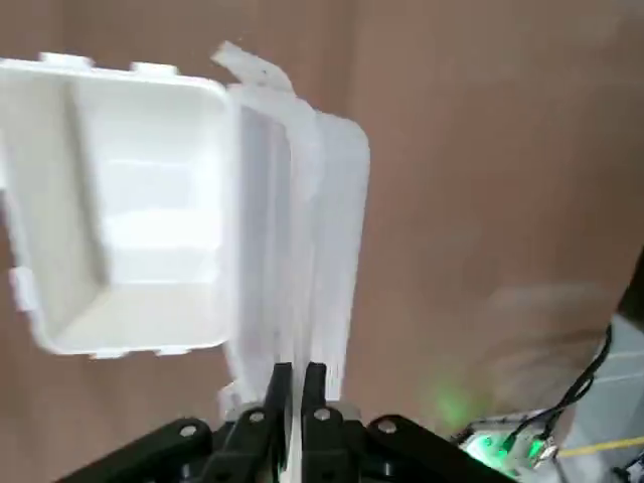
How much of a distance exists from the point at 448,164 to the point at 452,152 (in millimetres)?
13

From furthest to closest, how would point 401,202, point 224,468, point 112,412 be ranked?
point 112,412 → point 401,202 → point 224,468

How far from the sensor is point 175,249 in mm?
378

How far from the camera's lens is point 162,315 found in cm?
36.4

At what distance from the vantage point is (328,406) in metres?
0.112

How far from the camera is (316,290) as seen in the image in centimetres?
14.1

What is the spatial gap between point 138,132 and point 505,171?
38.2 centimetres

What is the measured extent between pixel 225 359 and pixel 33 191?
0.917 ft

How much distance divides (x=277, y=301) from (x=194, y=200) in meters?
0.177

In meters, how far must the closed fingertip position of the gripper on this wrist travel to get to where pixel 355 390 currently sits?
0.417

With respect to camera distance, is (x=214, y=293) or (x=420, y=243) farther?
(x=420, y=243)

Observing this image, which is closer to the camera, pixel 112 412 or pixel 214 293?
pixel 214 293

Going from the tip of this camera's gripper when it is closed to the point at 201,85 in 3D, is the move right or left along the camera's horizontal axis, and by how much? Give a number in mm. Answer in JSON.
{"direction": "left", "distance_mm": 86}

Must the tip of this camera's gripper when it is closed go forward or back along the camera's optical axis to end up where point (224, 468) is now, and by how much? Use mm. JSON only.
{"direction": "back", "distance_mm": 75}

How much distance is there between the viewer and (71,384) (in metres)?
0.447

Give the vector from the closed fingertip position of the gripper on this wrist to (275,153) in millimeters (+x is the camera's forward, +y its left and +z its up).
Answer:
(72, 20, 107)

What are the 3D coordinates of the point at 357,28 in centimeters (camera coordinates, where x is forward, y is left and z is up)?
(35.2, -3.1, 19.5)

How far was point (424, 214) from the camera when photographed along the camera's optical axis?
0.446 metres

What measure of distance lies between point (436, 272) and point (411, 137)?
173 millimetres

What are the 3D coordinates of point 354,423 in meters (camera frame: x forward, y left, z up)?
(0.109, -0.009, -0.051)

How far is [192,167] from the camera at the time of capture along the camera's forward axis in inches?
13.60

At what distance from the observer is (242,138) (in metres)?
0.231

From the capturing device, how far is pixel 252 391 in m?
0.250

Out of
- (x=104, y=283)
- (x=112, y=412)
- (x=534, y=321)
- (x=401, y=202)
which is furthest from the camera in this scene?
(x=534, y=321)

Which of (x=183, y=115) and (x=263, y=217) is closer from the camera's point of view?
(x=263, y=217)

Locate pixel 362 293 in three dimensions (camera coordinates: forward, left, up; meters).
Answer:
(0.474, -0.048, -0.061)

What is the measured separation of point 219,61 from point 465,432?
63.9 cm
